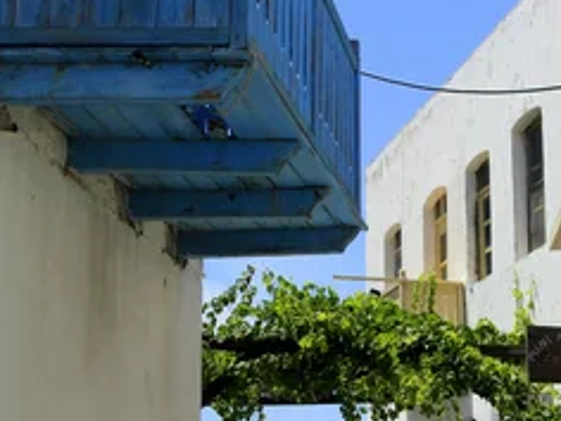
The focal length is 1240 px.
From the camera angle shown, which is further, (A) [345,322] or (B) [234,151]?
(A) [345,322]

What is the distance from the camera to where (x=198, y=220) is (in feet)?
20.3

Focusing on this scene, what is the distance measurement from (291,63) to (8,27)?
113cm

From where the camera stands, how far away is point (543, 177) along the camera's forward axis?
13302 millimetres

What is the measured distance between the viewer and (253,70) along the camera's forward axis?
4.36 meters

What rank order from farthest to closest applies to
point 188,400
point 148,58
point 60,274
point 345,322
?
point 345,322
point 188,400
point 60,274
point 148,58

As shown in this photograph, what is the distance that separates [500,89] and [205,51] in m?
10.6

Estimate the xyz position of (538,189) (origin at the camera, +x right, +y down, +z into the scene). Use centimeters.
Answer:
(286, -24, 1359)

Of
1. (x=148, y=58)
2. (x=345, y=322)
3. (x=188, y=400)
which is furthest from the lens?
(x=345, y=322)

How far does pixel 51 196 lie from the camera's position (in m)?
5.08

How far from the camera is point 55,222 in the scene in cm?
512

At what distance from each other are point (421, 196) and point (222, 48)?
13.0m

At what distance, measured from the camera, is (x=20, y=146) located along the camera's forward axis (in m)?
4.81

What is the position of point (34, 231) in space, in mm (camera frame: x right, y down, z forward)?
(-945, 87, 4901)

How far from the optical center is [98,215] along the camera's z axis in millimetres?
5639

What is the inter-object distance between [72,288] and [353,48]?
80.1 inches

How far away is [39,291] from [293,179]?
133cm

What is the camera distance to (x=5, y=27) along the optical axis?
14.7 feet

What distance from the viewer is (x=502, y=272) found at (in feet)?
46.0

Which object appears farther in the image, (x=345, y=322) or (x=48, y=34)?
(x=345, y=322)

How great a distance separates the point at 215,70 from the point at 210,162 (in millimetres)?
885

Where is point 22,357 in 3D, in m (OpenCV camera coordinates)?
(-0.96, 0.55, 4.71)
